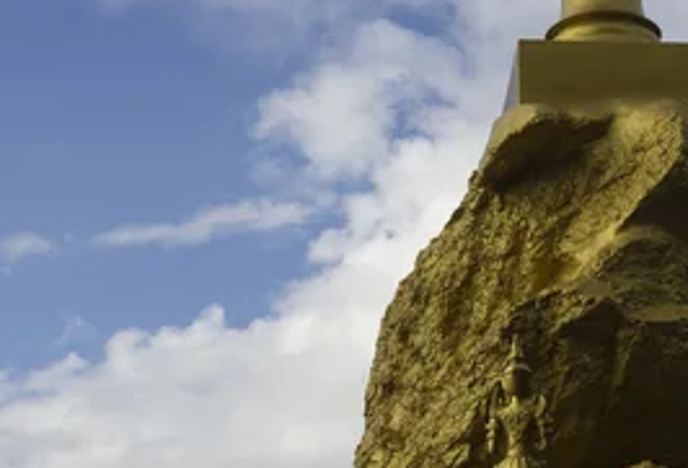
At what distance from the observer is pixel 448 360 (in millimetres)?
24286

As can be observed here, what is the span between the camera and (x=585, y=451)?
22.0 metres

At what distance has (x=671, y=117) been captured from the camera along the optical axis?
2284 centimetres

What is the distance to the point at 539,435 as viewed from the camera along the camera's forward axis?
2169 centimetres

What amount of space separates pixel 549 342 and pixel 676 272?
177 centimetres

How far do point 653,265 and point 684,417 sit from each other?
182cm

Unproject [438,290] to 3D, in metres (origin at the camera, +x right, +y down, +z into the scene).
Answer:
(1.23, 0.74, 24.57)

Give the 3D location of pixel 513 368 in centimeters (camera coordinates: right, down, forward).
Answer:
(189, 150, 2107)

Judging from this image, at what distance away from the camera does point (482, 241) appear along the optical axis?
2408 cm

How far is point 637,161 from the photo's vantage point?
22.8 meters

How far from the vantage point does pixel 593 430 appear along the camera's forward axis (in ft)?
71.9

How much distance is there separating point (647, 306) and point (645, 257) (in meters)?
0.74

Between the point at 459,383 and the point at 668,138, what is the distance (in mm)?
4031

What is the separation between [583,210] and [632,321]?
218cm

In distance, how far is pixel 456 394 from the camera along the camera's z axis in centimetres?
2357

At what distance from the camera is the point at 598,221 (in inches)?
907

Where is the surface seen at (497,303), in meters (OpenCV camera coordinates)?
(1.93, 0.87, 23.69)

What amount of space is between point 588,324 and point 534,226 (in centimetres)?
221
